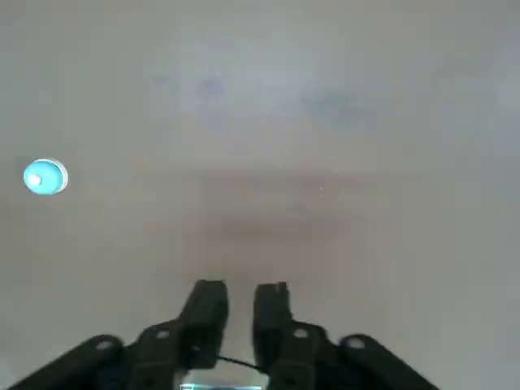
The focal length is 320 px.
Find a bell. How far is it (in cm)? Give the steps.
Location: (45, 178)
Endpoints: (45, 158), (45, 194)
Size in pixels = 194 - 158 = 36 px
Physical size ≈ 6.1 cm
Depth = focal length × physical size / size in pixels = 320 × 6.1 / 36 = 54.2 cm
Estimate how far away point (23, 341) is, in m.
0.641
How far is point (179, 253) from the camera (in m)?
0.600
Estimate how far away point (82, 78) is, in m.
0.520
